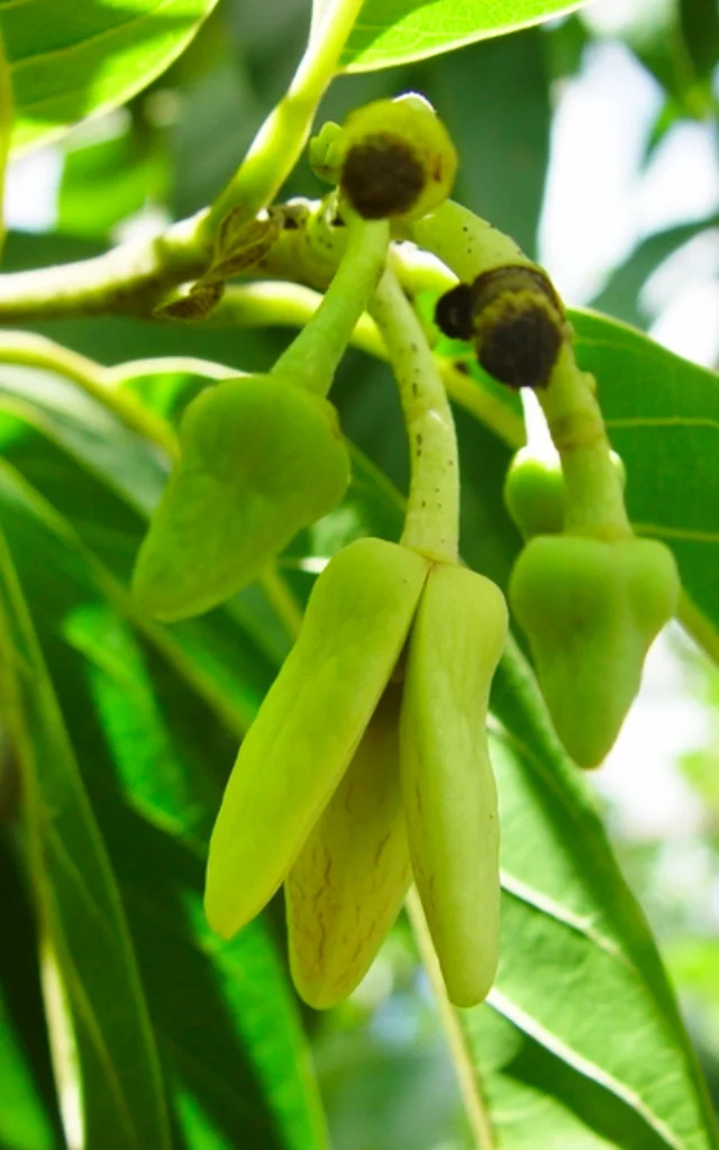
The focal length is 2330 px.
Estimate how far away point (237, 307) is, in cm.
17.0
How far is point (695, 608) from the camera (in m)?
0.191
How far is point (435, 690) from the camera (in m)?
0.130
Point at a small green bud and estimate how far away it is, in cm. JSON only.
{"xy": [592, 629], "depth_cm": 13.7}
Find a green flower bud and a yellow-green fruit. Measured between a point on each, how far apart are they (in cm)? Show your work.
Green flower bud: at (371, 774), depth ≈ 13.6 cm
Yellow-green fruit: at (454, 774), depth ≈ 12.8 cm
Gap across the image ≈ 0.5 cm
Depth gap = 13.6 - 12.8 = 0.8 cm
Distance = √(gap across the image² + depth gap²) = √(0.5² + 0.8²) = 0.9 cm
